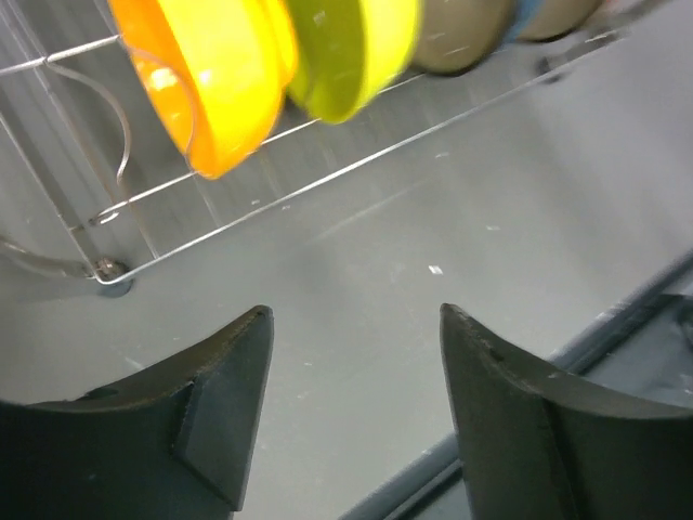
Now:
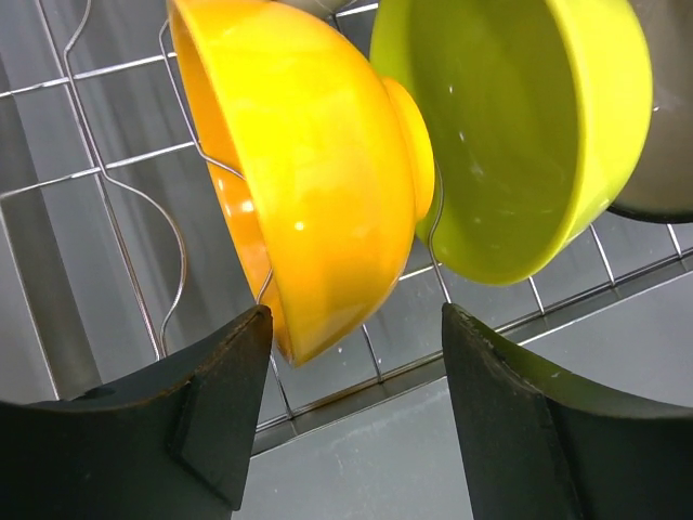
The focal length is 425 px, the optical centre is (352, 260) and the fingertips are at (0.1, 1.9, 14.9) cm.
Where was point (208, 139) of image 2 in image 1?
[132, 32]
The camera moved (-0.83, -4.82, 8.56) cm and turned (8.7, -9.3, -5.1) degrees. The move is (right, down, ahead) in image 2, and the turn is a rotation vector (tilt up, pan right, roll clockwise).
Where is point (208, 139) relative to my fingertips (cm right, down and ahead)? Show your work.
Same point in image 1: (132, 32)
Lens distortion: too large to triangulate
Depth ~ 16.7 cm
Right of the camera = (x - centre x) * depth / focal length = (208 - 352) * 16.7 / 425 = -5.7 cm
Down from the camera = (y - centre y) * depth / focal length = (139 - 260) * 16.7 / 425 = -4.8 cm
Offset = (right, down, depth) - fingertips = (-5.7, -4.8, 16.7) - (0.1, 1.9, 14.9) = (-5.8, -6.7, 1.8) cm
Is that point where the fingertips would close? no
